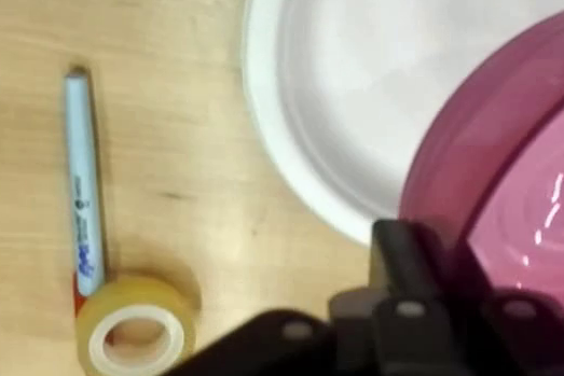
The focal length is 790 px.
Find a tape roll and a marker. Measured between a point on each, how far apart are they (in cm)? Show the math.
Tape roll: at (140, 310), depth ≈ 29.9 cm
Marker: at (83, 170), depth ≈ 28.0 cm
Difference across the image ≈ 5.5 cm
Depth difference = 29.9 - 28.0 = 1.9 cm
Straight-line distance = sqrt(difference across the image^2 + depth difference^2) = sqrt(5.5^2 + 1.9^2) = 5.8 cm
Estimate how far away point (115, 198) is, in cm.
29.6
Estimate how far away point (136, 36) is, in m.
0.265
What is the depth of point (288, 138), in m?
0.267
